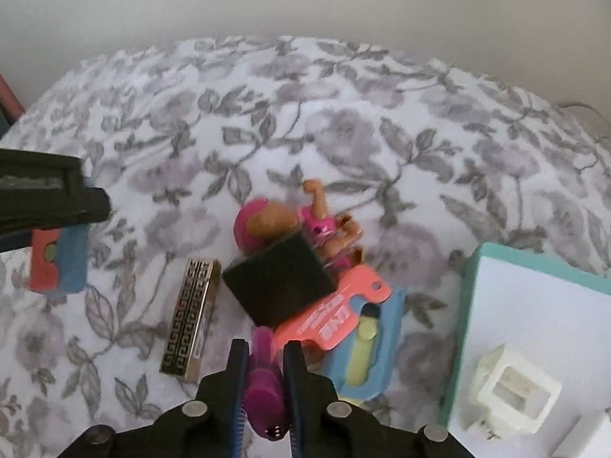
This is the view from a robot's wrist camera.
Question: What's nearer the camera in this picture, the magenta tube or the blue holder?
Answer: the magenta tube

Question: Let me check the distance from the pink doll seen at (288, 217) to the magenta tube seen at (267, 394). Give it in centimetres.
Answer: 12.1 centimeters

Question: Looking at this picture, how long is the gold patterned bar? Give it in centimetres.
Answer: 7.9 centimeters

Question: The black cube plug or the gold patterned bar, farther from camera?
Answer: the gold patterned bar

